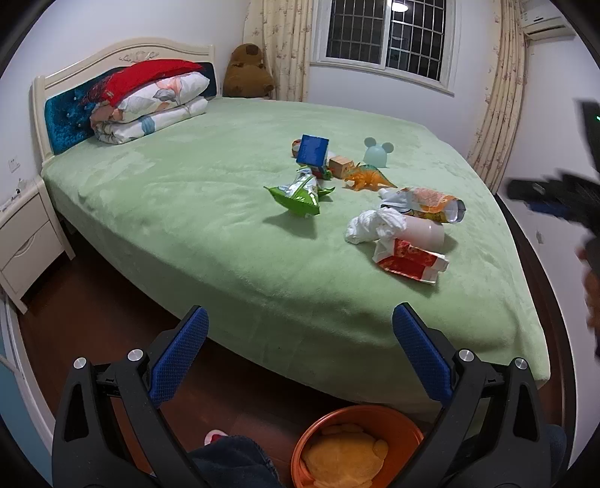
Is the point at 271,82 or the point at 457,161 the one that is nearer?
the point at 457,161

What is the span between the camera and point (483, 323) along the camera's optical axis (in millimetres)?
203

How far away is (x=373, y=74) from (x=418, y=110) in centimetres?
59.4

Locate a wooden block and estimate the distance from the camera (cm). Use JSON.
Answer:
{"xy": [341, 165], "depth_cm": 44.0}

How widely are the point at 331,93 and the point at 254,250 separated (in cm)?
245.0

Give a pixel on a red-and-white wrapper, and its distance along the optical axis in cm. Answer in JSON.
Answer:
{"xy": [410, 260], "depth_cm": 23.6}

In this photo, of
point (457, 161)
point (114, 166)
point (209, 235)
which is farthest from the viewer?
point (457, 161)

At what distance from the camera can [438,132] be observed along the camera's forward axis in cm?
186.3

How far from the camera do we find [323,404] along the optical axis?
54.4cm

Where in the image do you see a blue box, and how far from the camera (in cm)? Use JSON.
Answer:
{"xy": [312, 149], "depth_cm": 36.9}

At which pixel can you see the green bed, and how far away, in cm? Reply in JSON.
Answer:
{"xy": [209, 210], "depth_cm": 33.6}

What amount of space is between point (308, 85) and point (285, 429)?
2750 mm

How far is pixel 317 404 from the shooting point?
21.39 inches

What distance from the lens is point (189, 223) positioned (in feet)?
1.038

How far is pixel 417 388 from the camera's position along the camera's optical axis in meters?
0.249

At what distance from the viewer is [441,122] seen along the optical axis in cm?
179.0

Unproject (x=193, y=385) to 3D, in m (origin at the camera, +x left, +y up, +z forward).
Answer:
(0.326, -0.424, 0.544)

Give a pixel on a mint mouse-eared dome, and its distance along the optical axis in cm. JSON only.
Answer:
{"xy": [377, 152], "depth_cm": 53.9}

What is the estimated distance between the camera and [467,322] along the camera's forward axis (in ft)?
0.675

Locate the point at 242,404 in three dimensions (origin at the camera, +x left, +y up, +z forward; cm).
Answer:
(16.9, -45.4, 52.5)

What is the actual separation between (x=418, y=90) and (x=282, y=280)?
8.078 ft

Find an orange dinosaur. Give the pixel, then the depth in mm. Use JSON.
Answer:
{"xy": [369, 178], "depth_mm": 418}

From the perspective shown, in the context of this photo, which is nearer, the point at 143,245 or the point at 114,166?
the point at 143,245
